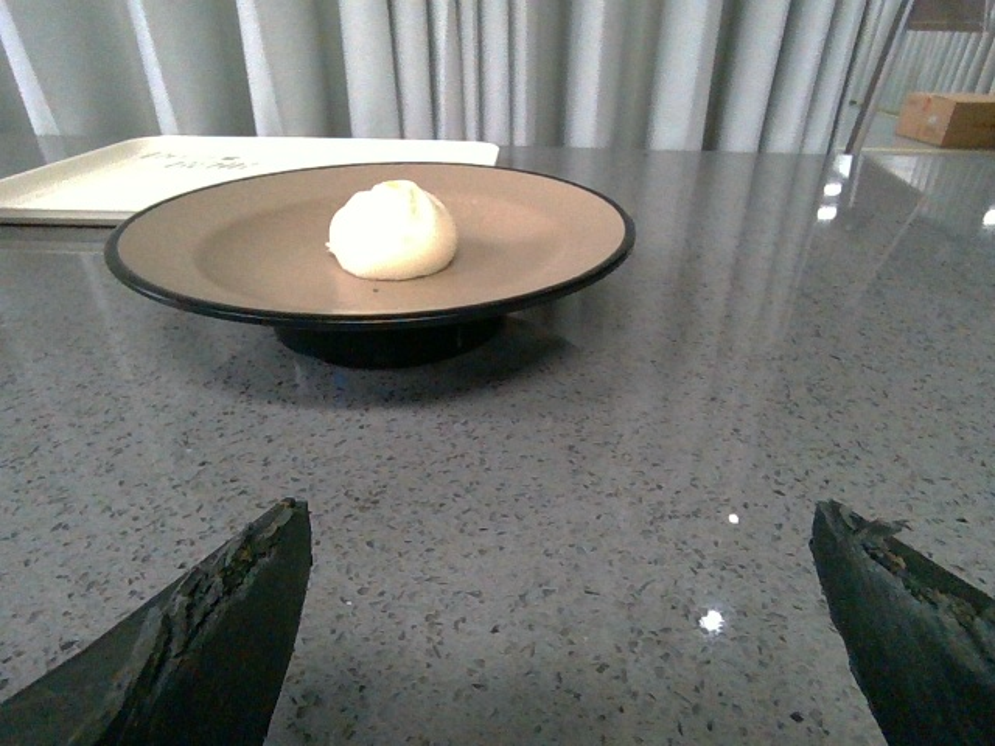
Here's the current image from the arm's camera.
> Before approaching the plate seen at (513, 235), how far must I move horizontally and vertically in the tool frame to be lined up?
0.001 metres left, 0.027 metres down
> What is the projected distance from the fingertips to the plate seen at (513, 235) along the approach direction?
About 0.243 metres
